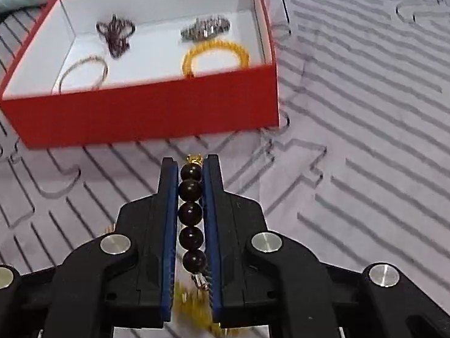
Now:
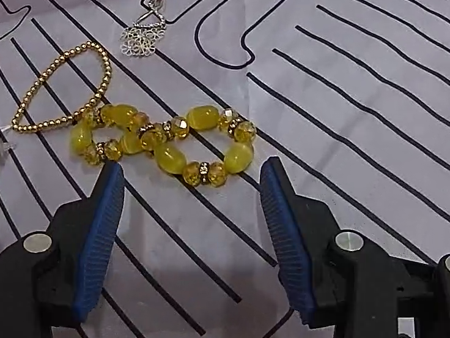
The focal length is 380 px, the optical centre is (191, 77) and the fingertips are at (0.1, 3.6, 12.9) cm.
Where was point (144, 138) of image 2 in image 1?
[183, 301]
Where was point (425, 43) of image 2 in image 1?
[394, 226]
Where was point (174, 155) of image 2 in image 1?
[205, 315]
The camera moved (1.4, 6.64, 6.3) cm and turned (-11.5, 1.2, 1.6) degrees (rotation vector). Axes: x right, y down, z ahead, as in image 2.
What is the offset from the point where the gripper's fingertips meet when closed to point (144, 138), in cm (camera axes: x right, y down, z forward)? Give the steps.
Same point in image 1: (183, 301)
Lens distortion: too large to triangulate
Estimated depth ≈ 15.7 cm
Right of the camera = (x − centre x) × depth ÷ focal length = (144 − 191) × 15.7 ÷ 380 = -1.9 cm
Down from the camera = (y − centre y) × depth ÷ focal length = (138 − 77) × 15.7 ÷ 380 = 2.5 cm
From the fingertips = (right, down, depth) − fingertips = (-1.9, 2.5, 15.7) − (0.1, 3.6, 12.9) = (-2.0, -1.1, 2.8) cm
Is that point where the fingertips would close? no
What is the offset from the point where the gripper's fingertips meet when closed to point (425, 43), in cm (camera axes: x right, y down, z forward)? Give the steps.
Same point in image 1: (394, 226)
Lens distortion: too large to triangulate
Estimated depth ≈ 16.2 cm
Right of the camera ≈ 11.6 cm
Down from the camera ≈ -1.7 cm
From the fingertips = (right, down, depth) − fingertips = (11.6, -1.7, 16.2) − (0.1, 3.6, 12.9) = (11.5, -5.3, 3.3) cm
Is that point where the fingertips would close? no
